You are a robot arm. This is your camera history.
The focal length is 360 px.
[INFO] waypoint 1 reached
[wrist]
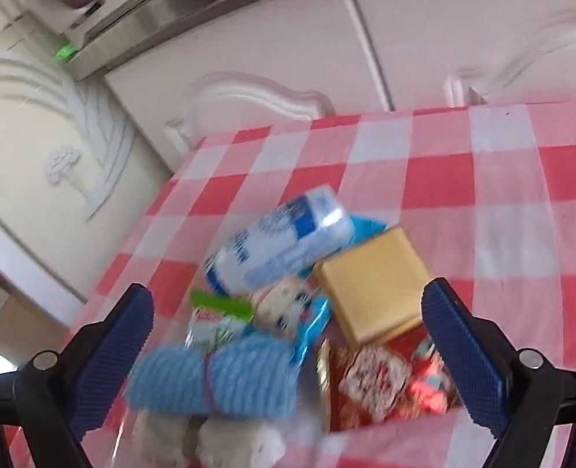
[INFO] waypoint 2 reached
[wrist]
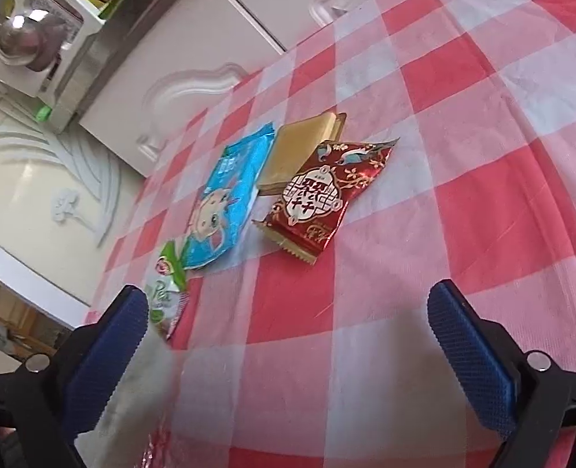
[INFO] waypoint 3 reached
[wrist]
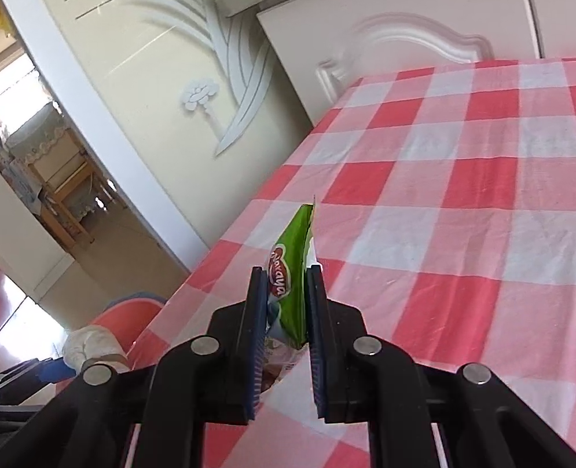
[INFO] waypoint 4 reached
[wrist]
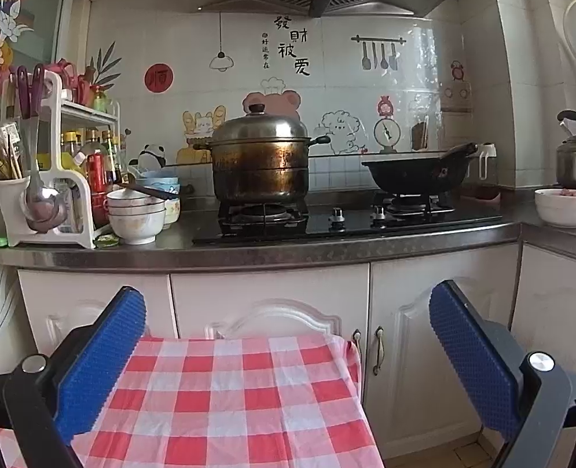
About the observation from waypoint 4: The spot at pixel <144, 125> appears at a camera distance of 1112 mm.
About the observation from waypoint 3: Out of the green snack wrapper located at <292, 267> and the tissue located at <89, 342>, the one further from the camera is the tissue.
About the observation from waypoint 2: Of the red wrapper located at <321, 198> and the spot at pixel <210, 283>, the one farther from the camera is the spot at pixel <210, 283>.
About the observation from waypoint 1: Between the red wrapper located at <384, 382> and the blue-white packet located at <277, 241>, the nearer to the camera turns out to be the red wrapper.
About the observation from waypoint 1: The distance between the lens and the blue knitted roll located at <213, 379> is 168 mm.
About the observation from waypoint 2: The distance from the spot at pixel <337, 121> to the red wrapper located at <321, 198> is 77 mm.
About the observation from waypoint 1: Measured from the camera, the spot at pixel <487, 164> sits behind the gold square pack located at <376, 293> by 40 mm.
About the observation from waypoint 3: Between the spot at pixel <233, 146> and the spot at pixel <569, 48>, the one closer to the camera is the spot at pixel <569, 48>.
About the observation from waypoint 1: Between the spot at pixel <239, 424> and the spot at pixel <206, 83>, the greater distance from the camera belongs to the spot at pixel <206, 83>.
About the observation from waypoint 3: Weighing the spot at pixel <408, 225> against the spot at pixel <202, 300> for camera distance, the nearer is the spot at pixel <408, 225>.
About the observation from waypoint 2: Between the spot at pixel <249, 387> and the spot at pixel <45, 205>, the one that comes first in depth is the spot at pixel <249, 387>.
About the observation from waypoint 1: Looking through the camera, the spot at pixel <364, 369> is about 172 mm away.
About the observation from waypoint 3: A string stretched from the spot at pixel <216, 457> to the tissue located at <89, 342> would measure 124 mm.
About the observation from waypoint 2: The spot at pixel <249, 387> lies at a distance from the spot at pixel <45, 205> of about 616 mm.
